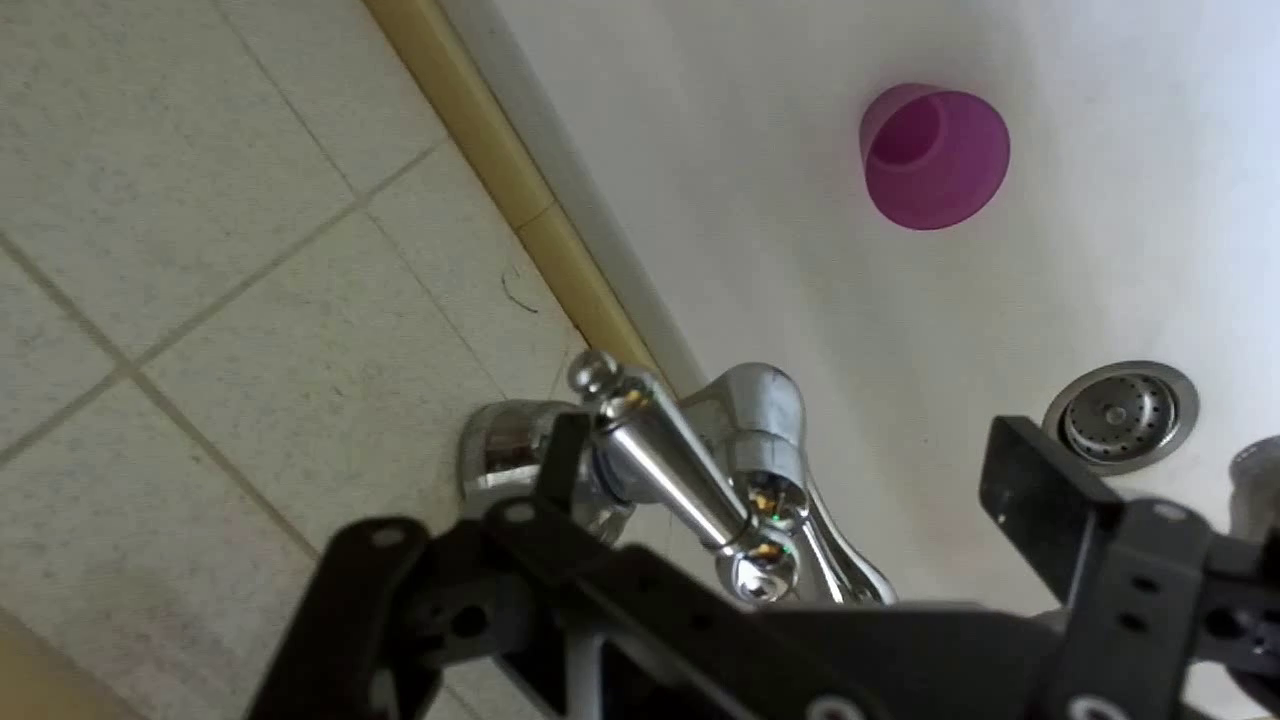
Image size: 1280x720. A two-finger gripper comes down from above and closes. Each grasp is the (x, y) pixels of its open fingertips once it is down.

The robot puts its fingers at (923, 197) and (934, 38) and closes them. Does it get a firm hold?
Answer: No

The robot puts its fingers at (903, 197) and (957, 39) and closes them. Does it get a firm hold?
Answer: No

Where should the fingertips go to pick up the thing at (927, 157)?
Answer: [[863, 206], [990, 90]]

